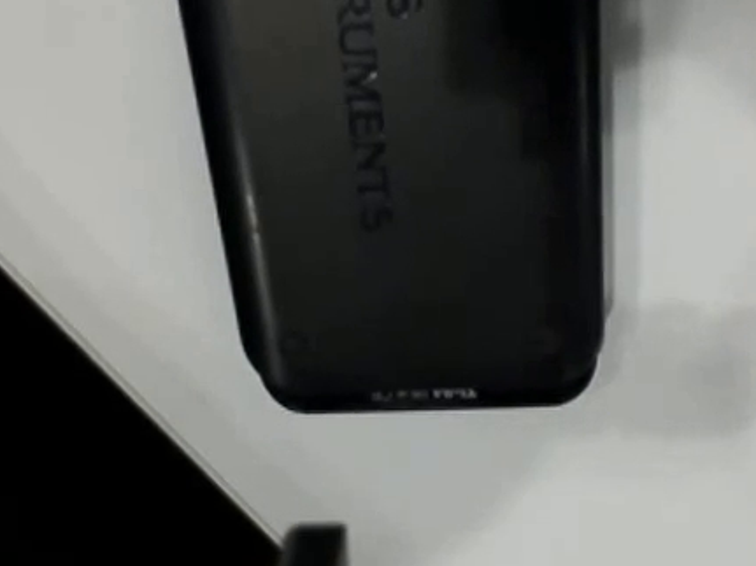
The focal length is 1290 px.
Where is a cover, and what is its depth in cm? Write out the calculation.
Position in the image: (439, 163)
Edge pixels: (199, 104), (604, 99)
Apparent span = sqrt((604 - 199)**2 + (104 - 99)**2) = 405 px
True span ~ 8.4 cm
Depth = focal length * true span / apparent span = 1290 * 8.4 / 405 = 26.8 cm
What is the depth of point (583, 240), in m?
0.286
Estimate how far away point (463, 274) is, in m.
0.288
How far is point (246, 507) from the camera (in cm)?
35.3
